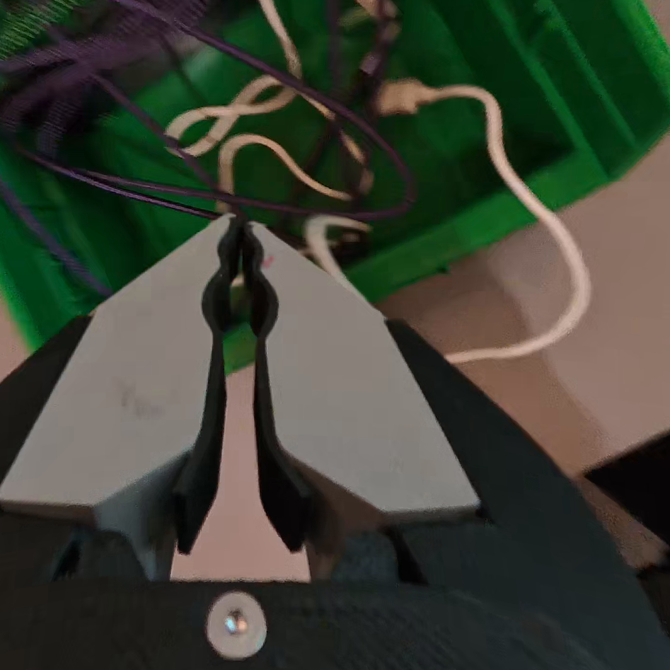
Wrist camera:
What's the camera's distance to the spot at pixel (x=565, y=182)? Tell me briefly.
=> Approximately 18.8 centimetres.
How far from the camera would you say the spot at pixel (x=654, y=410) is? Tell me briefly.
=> I'd say 25.7 centimetres.
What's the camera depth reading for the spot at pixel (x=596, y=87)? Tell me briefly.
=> 15.9 centimetres from the camera.
